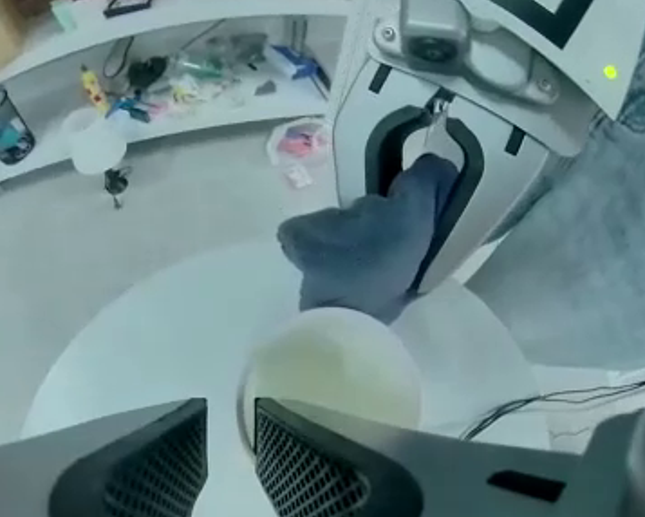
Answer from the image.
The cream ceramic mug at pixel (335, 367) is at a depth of 12.5 centimeters.
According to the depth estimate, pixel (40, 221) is 74.5 centimeters from the camera.
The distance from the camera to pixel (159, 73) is 96.4 centimeters.
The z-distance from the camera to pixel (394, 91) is 12.9 centimeters.
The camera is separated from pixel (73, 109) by 81.1 centimeters.
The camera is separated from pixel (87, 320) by 67.5 centimeters.
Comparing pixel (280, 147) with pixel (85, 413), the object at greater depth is pixel (280, 147).
